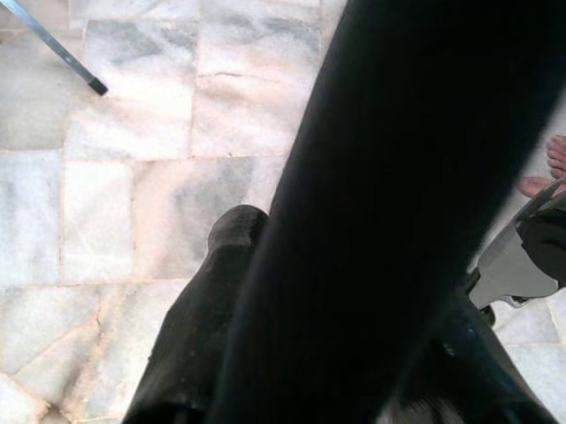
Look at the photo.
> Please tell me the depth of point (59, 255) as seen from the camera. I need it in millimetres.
710
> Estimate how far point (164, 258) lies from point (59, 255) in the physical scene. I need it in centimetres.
21.4
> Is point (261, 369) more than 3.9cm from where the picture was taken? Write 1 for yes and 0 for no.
1
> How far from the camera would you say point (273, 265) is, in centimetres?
8.9
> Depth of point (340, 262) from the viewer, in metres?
0.081
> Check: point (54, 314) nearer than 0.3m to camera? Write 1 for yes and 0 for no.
0
